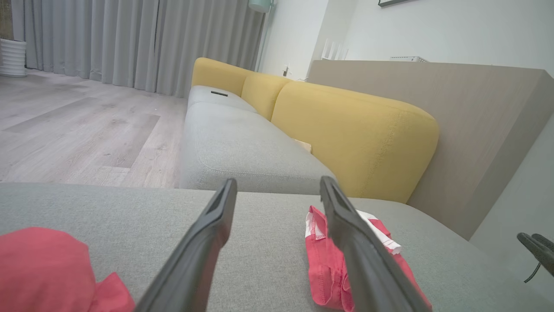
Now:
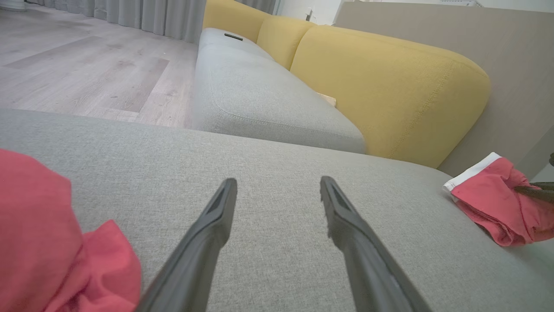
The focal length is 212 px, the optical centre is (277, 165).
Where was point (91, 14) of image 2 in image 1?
[87, 77]
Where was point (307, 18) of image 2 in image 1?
[284, 74]
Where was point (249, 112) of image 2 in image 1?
[229, 166]
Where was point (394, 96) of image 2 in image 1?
[358, 141]
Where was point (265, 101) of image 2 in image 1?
[244, 155]
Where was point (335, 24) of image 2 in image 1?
[307, 79]
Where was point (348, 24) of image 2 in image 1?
[318, 79]
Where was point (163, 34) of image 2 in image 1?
[155, 91]
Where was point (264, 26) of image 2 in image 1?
[247, 82]
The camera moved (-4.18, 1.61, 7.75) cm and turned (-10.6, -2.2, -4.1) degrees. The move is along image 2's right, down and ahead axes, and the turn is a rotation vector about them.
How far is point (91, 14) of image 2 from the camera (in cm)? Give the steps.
Same point in image 1: (87, 77)
Lens distortion: too large to triangulate
Estimated depth: about 257.2 cm
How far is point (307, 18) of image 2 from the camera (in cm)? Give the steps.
Same point in image 1: (284, 74)
Lens distortion: small
Corrected for the turn = (284, 74) rotated by (10.6, 2.2, 4.1) degrees = (302, 24)
Shift in y = 24 - 18 = 6 px, too small to triangulate
Estimated depth: about 208.2 cm
